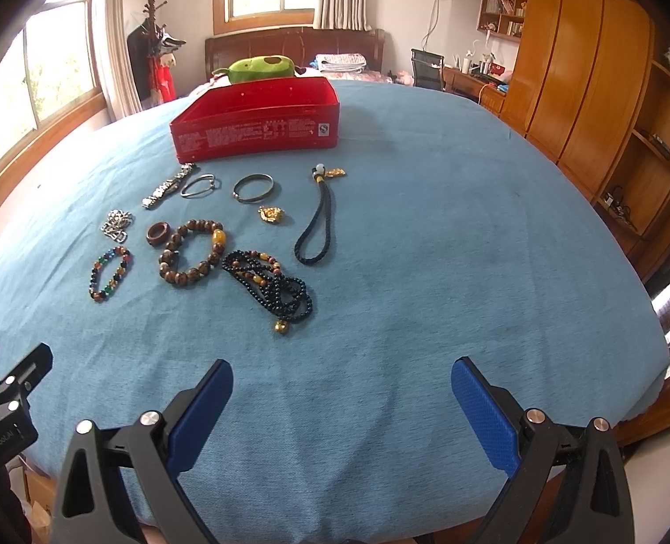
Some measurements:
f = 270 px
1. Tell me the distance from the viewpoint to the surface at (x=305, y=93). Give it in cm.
Maybe 47.8 cm.
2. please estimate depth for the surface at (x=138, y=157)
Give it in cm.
Roughly 37.5 cm from the viewpoint.
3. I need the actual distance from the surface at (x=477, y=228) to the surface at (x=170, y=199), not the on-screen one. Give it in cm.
It comes to 36.7 cm.
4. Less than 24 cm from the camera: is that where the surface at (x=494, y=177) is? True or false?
false
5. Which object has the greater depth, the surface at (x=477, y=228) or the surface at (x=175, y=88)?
Looks like the surface at (x=175, y=88).
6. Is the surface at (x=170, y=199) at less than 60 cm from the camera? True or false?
true
